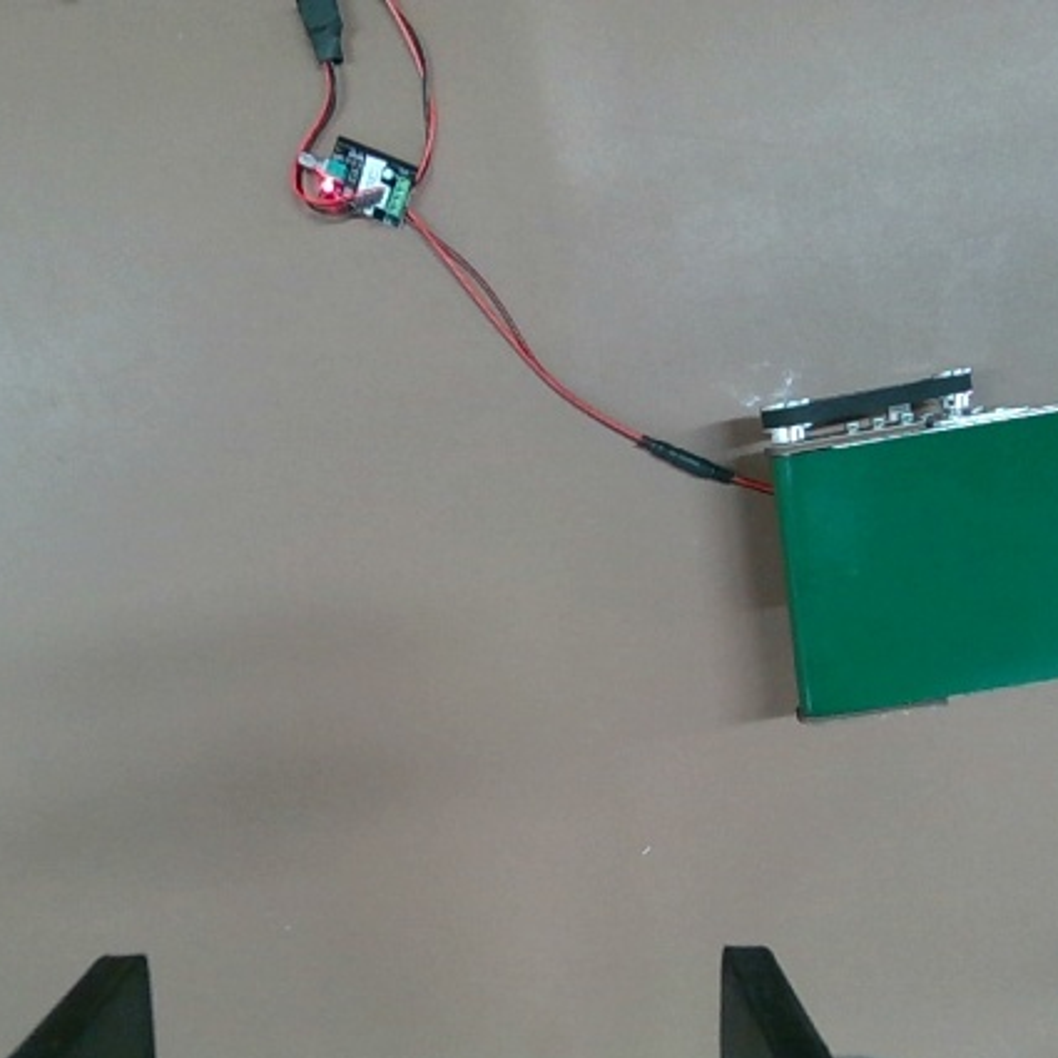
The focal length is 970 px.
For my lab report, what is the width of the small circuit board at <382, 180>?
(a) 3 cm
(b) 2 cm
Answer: a
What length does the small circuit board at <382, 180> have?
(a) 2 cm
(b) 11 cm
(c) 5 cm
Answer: c
